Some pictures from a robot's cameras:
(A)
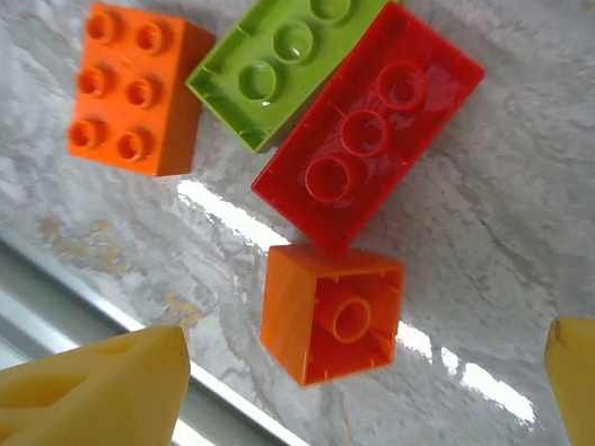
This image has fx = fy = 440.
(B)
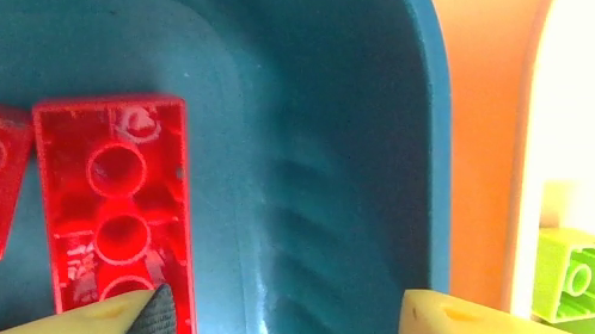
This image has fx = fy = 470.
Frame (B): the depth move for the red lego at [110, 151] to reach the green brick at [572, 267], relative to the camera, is farther
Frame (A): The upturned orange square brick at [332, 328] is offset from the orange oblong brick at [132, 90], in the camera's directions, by 6.0 centimeters right, 6.7 centimeters down and 0.9 centimeters back.
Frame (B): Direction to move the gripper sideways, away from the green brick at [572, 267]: left.
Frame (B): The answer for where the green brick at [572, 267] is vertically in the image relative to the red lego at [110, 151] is down.
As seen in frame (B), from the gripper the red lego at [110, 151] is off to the left.
